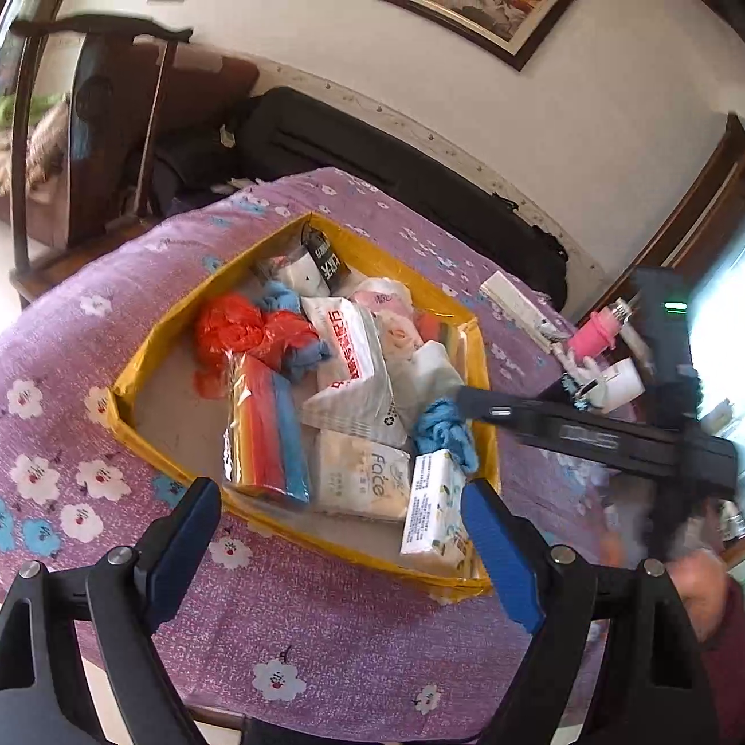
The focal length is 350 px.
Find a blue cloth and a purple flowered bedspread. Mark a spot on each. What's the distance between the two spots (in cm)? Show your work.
Blue cloth: pixel (440, 425), depth ≈ 23.2 cm
Purple flowered bedspread: pixel (287, 635), depth ≈ 13.2 cm
Difference across the image ≈ 12.8 cm
Depth difference = 23.2 − 13.2 = 10.0 cm
Distance = √(difference across the image² + depth difference²) = √(12.8² + 10.0²) = 16.2 cm
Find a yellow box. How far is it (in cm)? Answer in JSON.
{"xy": [360, 254], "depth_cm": 37.9}
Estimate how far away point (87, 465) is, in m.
0.135
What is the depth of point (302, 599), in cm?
14.8
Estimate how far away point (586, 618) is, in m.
0.047
